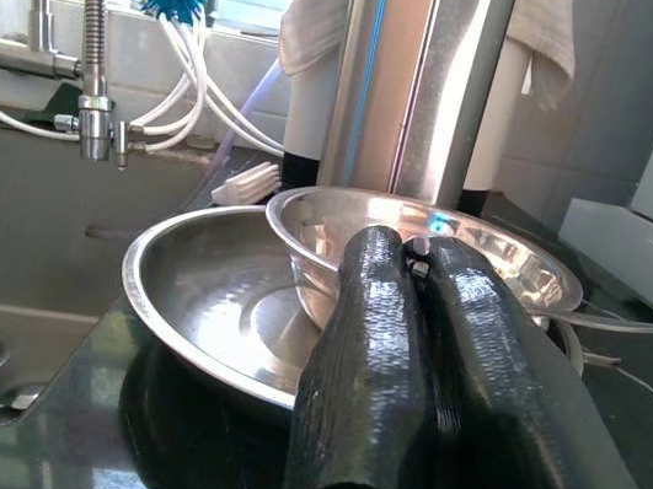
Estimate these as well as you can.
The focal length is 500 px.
Depth-wise, which is further back, the surface at (x=343, y=136) or the surface at (x=284, y=381)? Answer in a sentence.
=> The surface at (x=343, y=136) is further.
Do you think the surface at (x=312, y=359) or the surface at (x=73, y=6) is closer to the camera? Tell me briefly.
=> The surface at (x=312, y=359), it seems.
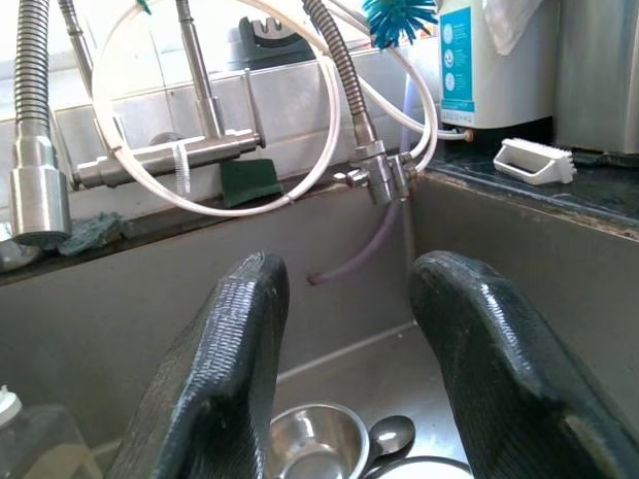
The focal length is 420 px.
Depth-wise, which is further back, the surface at (x=599, y=56) or the surface at (x=399, y=392)? Answer in a sentence.
=> The surface at (x=399, y=392) is further.
Do you think the surface at (x=82, y=281) or the surface at (x=617, y=20) is closer to the camera? Tell me briefly.
=> The surface at (x=617, y=20), it seems.
